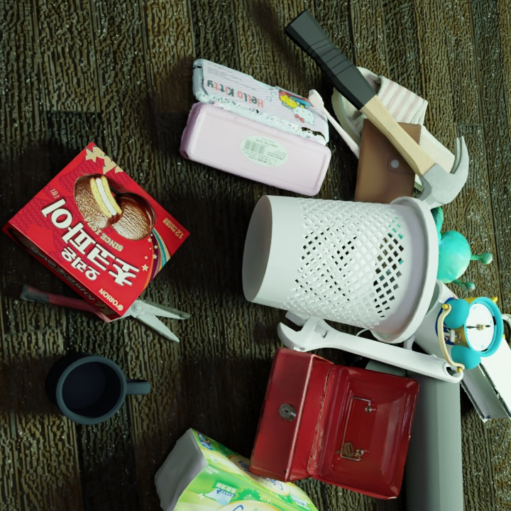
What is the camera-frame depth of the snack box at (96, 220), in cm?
74.2
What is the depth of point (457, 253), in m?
0.954
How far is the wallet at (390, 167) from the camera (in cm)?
94.1
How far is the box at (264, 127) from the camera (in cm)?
85.5
